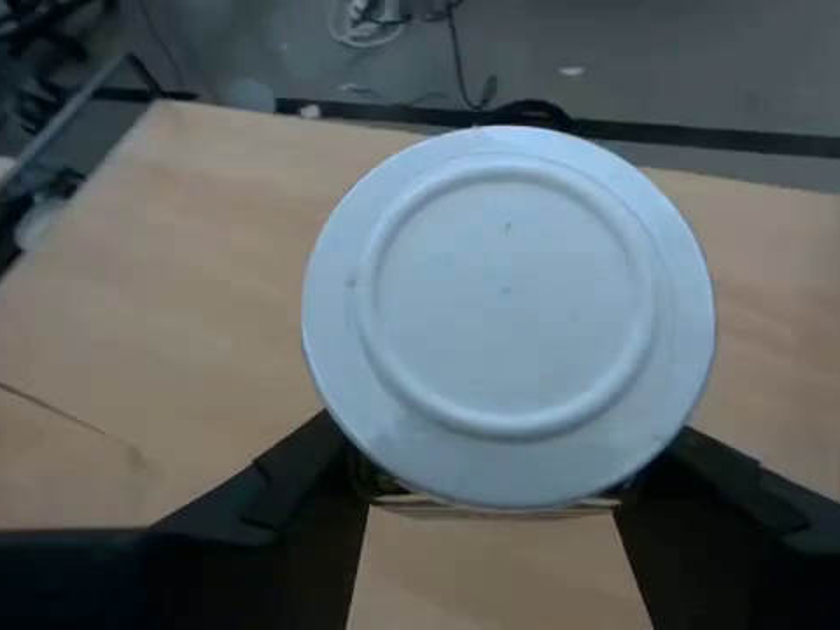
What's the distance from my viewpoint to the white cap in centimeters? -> 6.1
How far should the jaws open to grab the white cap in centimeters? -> 4.7
